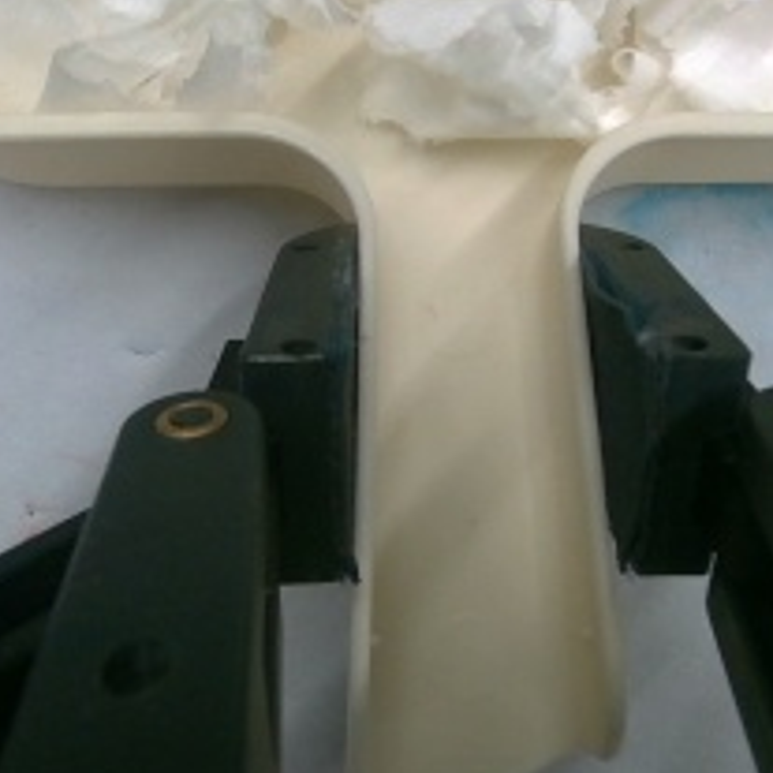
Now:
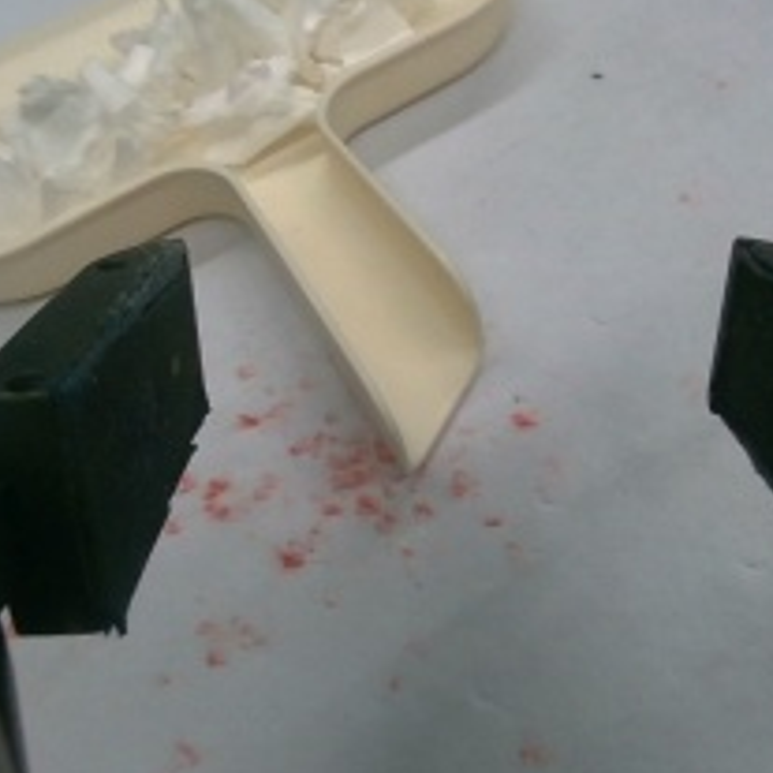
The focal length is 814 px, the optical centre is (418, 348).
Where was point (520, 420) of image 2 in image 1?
hidden
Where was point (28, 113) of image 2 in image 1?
out of view
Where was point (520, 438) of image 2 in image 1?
hidden
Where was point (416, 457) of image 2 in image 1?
out of view
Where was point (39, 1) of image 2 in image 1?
out of view
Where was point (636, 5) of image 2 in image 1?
out of view
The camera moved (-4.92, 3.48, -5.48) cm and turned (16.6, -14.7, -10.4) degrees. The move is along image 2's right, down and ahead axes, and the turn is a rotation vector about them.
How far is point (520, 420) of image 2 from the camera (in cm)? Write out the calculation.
Match in image 1: hidden, so can't triangulate
Depth by eye ≈ 16.0 cm
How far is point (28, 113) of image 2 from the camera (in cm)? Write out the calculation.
Match in image 1: out of view, so can't triangulate
Depth by eye ≈ 18.3 cm
